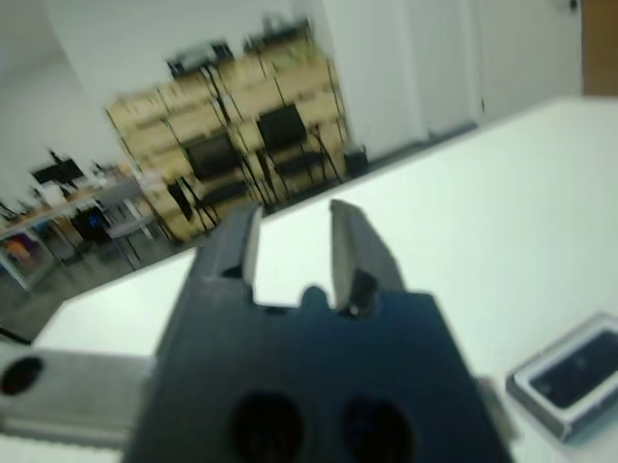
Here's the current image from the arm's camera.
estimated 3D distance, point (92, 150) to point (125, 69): 0.66 m
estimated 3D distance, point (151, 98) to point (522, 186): 1.53 m
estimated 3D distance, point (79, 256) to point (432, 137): 2.67 m
